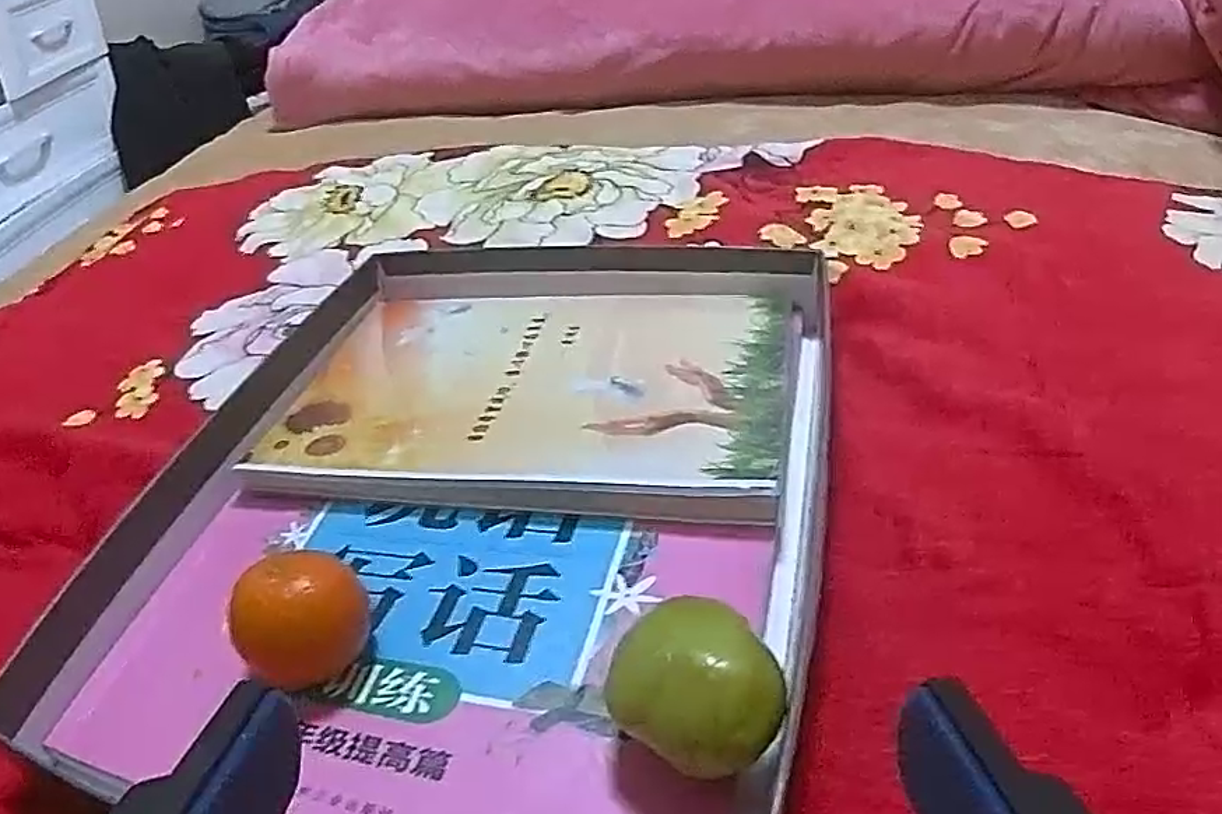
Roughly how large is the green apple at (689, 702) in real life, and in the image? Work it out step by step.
Real size ≈ 3.7 cm
Endpoints: (654, 755), (745, 619)
Size in pixels = sqrt((745 - 654)^2 + (755 - 619)^2) = 164 px
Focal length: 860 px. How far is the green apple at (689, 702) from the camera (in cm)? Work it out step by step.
Distance = focal length * real size / size in pixels = 860 * 3.7 / 164 = 19.4 cm
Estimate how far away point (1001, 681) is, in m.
0.205
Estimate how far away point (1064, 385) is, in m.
0.290
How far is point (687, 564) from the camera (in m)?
0.261
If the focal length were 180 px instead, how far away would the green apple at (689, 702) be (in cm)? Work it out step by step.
Distance = focal length * real size / size in pixels = 180 * 3.7 / 164 = 4.1 cm
